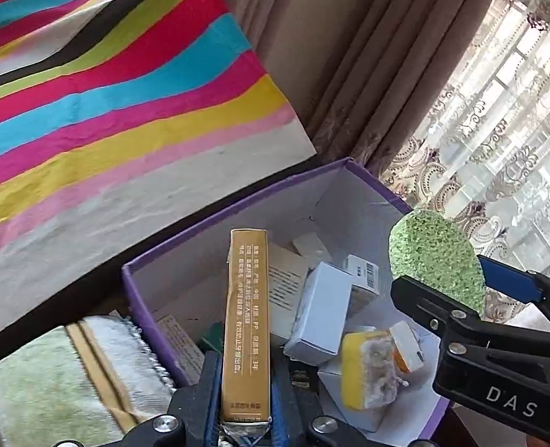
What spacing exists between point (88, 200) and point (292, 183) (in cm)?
19.0

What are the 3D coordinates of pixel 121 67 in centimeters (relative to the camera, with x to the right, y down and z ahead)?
(-20.0, -22.2, 37.9)

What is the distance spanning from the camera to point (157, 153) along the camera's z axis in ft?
0.952

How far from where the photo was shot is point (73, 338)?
5.90 inches

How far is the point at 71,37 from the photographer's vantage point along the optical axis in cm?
37.2

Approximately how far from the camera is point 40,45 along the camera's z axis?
365 millimetres

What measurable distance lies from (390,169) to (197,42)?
0.909 metres

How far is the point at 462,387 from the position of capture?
0.089 metres

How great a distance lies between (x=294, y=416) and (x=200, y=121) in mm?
330

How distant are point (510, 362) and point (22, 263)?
0.882 feet

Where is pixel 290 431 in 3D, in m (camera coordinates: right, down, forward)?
(0.005, 0.052, 0.070)

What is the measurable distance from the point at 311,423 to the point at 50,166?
0.281m

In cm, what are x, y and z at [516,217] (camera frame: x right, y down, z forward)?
(75.0, -5.4, 81.9)

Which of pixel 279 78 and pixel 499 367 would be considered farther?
pixel 279 78

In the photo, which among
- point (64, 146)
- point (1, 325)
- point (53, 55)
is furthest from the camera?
point (53, 55)

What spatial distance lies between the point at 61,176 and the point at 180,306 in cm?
17.1

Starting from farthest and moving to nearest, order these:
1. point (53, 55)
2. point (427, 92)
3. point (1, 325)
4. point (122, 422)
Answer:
point (427, 92) → point (53, 55) → point (1, 325) → point (122, 422)

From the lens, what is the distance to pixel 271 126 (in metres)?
0.390

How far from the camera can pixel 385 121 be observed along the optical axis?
899 millimetres

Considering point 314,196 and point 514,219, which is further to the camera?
point 514,219

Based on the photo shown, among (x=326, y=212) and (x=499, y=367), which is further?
(x=326, y=212)

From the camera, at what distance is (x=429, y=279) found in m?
0.163

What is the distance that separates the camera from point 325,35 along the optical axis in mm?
820
